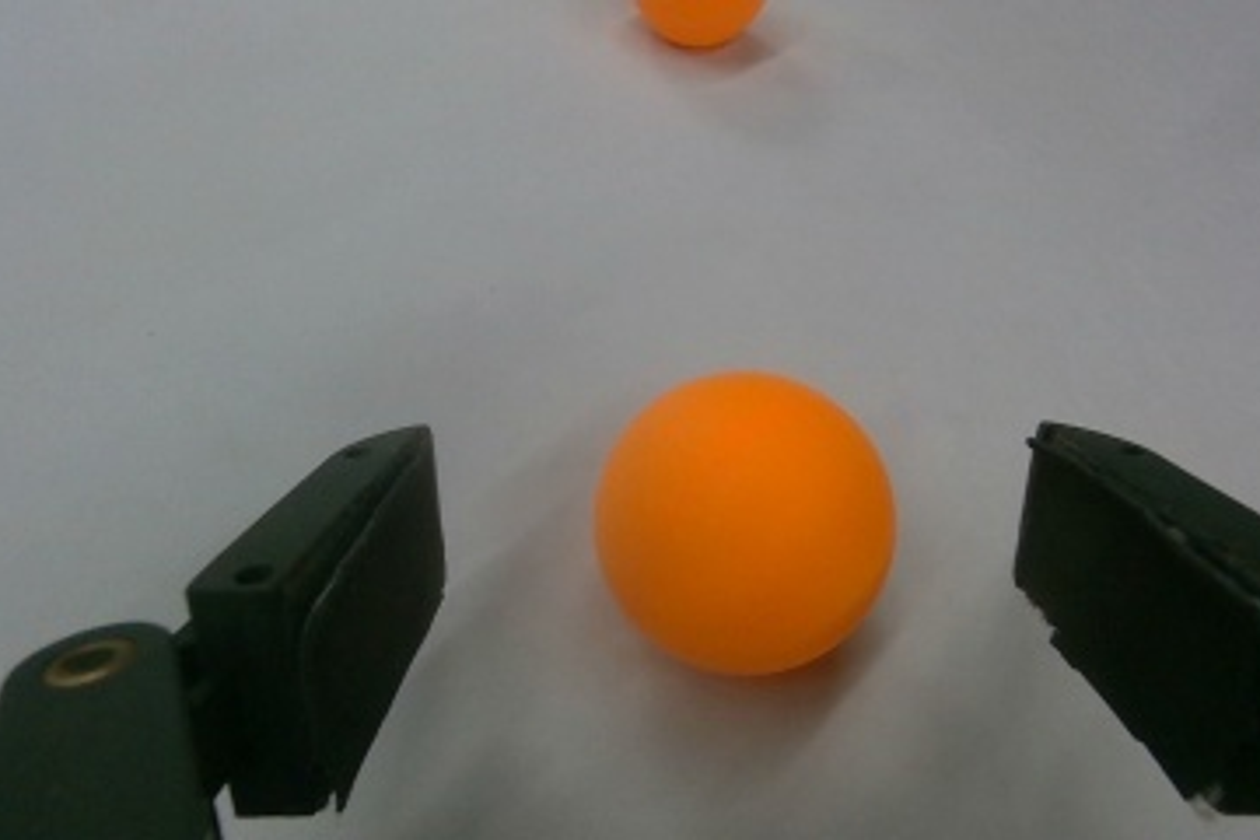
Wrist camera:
Question: Camera distance of the orange ball at 743,491? Report lengths in m.
Answer: Around 0.087 m

Question: Looking at the picture, what's the actual width of the orange ball at 743,491? Report lengths in m.
Answer: Around 0.037 m

